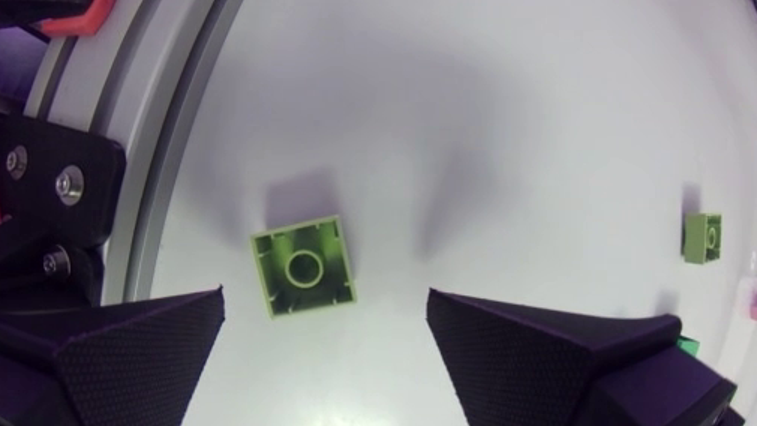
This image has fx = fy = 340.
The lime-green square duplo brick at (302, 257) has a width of 3.2 cm.
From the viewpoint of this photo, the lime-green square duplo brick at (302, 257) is 12.2 cm away.
